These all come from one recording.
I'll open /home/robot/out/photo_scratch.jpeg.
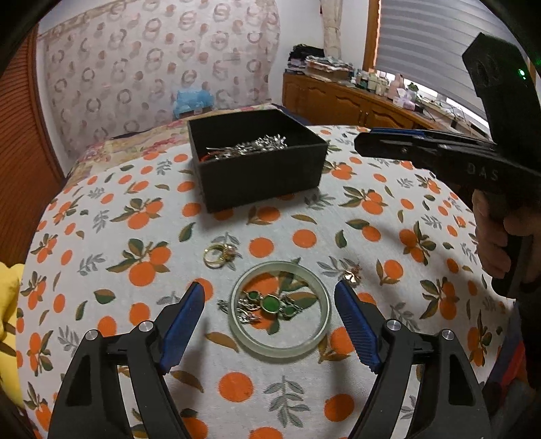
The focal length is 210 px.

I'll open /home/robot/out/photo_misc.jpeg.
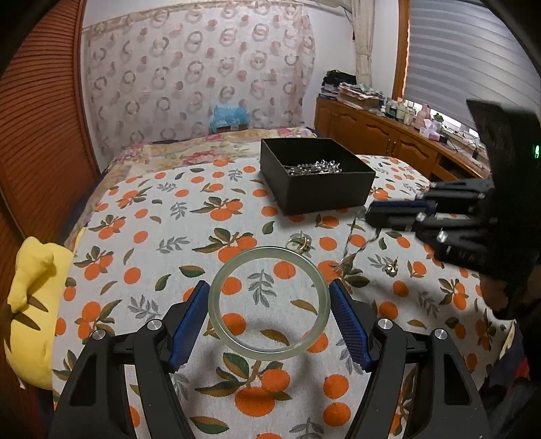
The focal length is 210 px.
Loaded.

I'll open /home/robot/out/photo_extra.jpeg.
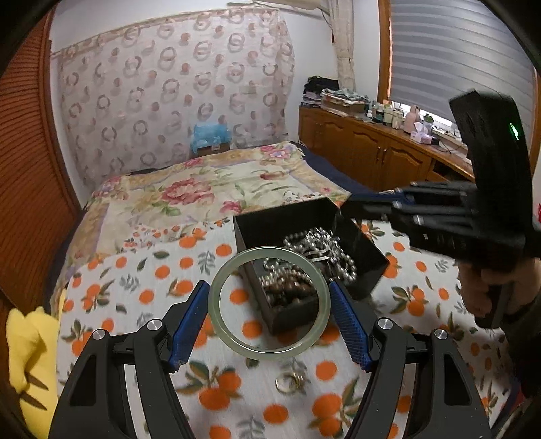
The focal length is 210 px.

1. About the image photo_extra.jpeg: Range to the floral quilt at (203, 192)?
37.4 inches
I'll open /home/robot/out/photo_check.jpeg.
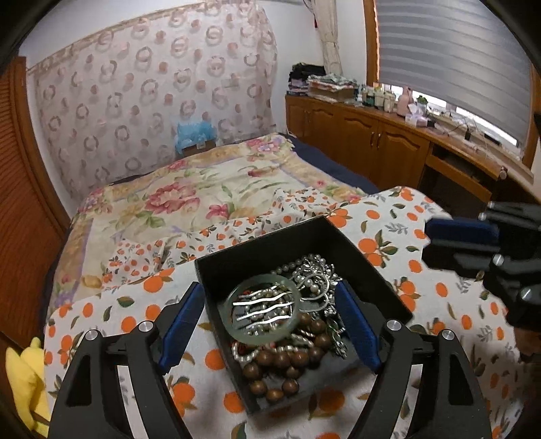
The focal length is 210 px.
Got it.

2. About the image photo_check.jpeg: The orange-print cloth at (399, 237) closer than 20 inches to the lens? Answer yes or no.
Yes
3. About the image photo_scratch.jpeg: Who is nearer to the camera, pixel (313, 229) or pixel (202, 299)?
Pixel (202, 299)
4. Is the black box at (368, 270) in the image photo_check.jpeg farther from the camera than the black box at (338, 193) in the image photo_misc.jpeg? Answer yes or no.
No
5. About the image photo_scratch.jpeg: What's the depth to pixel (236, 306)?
5.3 inches
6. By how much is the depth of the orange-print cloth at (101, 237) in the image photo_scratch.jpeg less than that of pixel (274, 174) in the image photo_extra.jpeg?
35.8 inches
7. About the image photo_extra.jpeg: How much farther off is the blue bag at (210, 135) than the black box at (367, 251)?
60.8 inches
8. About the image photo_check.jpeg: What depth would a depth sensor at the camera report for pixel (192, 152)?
62.4 inches
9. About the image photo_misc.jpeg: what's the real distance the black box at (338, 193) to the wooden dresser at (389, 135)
58.7 inches
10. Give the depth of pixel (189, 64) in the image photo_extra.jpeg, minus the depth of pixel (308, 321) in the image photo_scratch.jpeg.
46.0 inches
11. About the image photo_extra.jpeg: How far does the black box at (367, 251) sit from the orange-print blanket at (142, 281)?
10.9 inches
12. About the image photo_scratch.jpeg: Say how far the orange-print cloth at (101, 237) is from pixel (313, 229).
8.7 inches
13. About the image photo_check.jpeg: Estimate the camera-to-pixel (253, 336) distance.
5.8 inches
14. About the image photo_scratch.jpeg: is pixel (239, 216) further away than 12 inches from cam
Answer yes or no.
No
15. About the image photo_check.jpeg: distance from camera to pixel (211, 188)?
35.9 inches
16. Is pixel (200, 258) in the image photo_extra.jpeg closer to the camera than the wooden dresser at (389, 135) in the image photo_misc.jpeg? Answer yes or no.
Yes
